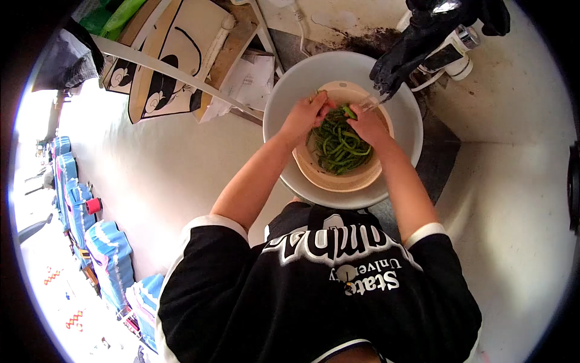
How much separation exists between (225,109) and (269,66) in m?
0.270

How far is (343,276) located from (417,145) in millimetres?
378

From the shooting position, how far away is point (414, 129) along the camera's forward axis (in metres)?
0.391

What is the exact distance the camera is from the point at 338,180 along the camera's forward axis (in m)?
0.449

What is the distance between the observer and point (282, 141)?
0.317 metres

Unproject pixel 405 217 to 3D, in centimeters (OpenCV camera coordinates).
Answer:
(19.9, 5.7, 30.5)

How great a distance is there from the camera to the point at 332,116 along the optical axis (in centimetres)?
48.6

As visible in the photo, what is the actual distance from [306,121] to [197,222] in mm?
259

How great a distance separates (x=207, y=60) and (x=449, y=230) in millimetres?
908

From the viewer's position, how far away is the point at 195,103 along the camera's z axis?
1.563 ft

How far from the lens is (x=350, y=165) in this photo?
51.1cm

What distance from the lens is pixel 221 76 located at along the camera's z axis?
437mm

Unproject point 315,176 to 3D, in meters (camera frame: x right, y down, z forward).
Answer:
(0.041, -0.026, 0.459)

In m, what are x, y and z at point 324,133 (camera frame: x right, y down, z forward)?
(0.072, -0.149, 0.505)

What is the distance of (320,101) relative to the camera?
317 mm

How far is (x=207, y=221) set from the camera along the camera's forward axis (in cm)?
27.8
